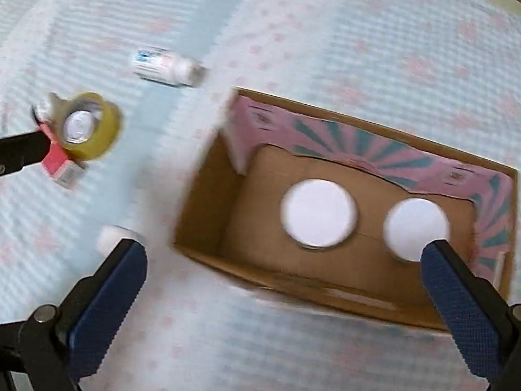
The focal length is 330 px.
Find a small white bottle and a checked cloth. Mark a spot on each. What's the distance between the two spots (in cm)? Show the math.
Small white bottle: pixel (166, 66), depth ≈ 43.3 cm
Checked cloth: pixel (335, 23), depth ≈ 49.0 cm
Difference across the image ≈ 26.5 cm
Depth difference = 49.0 − 43.3 = 5.7 cm
Straight-line distance = √(difference across the image² + depth difference²) = √(26.5² + 5.7²) = 27.1 cm
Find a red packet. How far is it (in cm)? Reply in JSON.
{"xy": [57, 164], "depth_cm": 37.5}
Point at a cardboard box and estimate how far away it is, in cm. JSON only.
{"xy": [208, 229], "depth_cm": 32.2}
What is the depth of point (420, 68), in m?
0.44
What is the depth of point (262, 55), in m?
0.47
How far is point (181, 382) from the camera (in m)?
0.28
